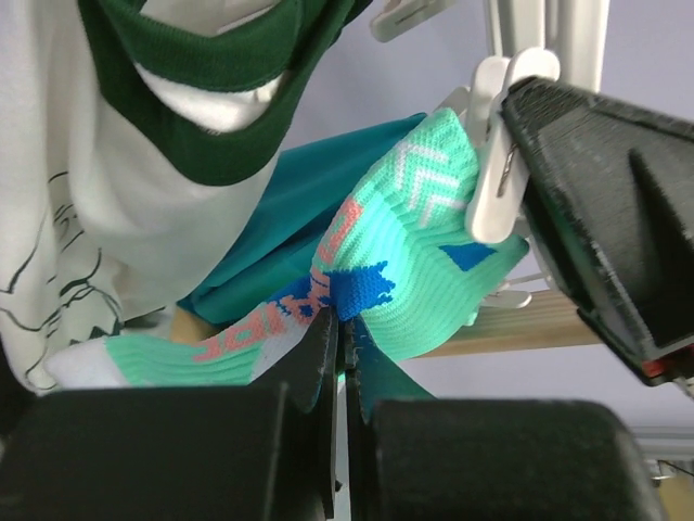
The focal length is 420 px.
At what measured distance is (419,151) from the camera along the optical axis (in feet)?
0.395

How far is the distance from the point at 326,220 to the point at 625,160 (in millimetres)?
286

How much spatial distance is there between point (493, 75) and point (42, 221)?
20.0 cm

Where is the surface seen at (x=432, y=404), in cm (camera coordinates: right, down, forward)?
(0.7, 1.1, 3.4)

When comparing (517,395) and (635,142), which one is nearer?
(635,142)

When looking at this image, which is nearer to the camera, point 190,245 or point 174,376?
point 174,376

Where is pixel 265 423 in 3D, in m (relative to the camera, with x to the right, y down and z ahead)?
(-0.007, 0.013, 0.034)

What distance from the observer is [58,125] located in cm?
17.4

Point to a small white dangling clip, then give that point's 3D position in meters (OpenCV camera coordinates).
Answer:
(490, 163), at (0.040, -0.028, 0.118)

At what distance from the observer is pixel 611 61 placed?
16.78 inches

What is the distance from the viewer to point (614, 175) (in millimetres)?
108

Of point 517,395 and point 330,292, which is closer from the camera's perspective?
point 330,292

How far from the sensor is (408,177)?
122mm

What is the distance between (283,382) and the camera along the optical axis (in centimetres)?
8.1

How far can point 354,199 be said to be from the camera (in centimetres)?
12.5

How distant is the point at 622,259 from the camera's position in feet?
0.364

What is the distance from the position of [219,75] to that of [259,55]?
0.040ft

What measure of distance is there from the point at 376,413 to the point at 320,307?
0.099 metres
